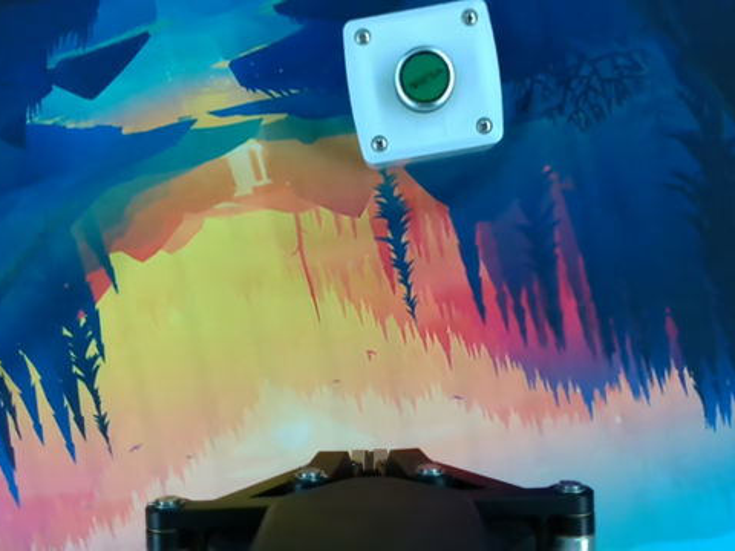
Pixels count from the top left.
Input: Compute the depth of the point at (352,254) in camera coordinates. Answer in centimeters. No need to be exact. Tell me briefly.
Output: Maybe 42 cm.
Input: Tell me how far into the scene the point at (212,340) sits, measured from the camera. Answer in centimeters. No need to be exact. Answer in a sentence.
Output: The camera is 43 cm from the point at (212,340).
Input: depth from camera for the point at (602,340)
Answer in centimeters. No need to be exact. Tell me briefly.
Output: About 42 cm.
Input: How far does the point at (167,61) sit from the point at (192,144)? Answer in centimeters. No need to be exact. Tell me briefly.
Output: Approximately 5 cm.
